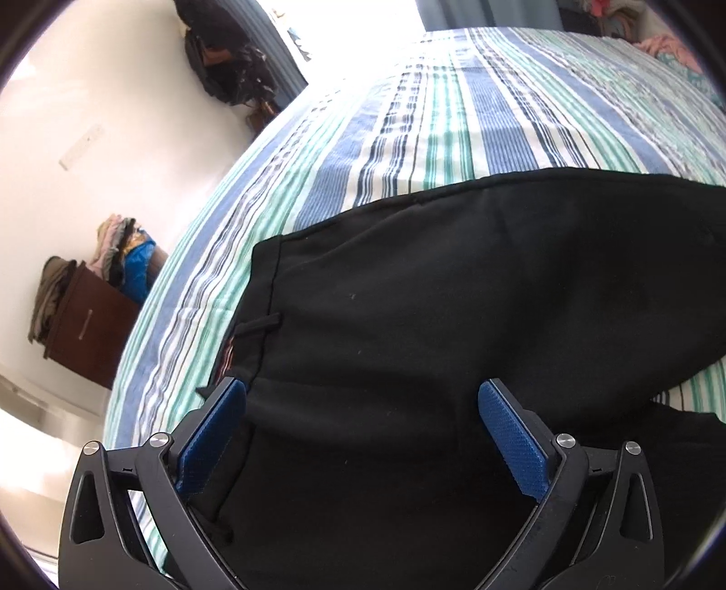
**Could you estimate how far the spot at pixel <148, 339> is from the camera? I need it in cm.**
30.1 centimetres

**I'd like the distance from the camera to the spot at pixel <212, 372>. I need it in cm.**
21.2 centimetres

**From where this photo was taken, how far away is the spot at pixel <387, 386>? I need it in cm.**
13.3 centimetres

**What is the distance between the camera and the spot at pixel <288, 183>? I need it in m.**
0.348 metres

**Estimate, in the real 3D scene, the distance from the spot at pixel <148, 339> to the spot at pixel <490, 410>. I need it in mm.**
398 millimetres

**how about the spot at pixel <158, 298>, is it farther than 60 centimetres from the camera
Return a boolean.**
false

